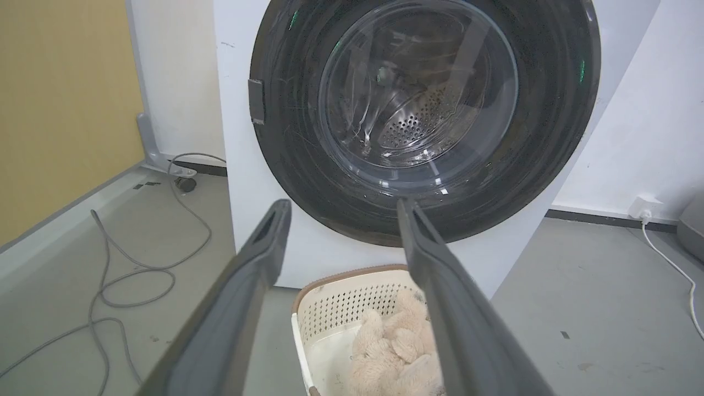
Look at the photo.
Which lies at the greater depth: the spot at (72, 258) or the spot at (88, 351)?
The spot at (72, 258).
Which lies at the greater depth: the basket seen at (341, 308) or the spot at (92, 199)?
The spot at (92, 199).
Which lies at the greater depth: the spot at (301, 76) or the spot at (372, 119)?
The spot at (372, 119).
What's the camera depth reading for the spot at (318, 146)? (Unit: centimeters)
Roughly 45.4 centimeters.
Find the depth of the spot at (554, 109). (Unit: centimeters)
Roughly 38.5 centimeters.
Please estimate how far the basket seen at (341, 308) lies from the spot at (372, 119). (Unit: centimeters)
Roughly 40.0 centimeters.
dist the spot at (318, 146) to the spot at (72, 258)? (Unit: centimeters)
Roughly 75.6 centimeters.
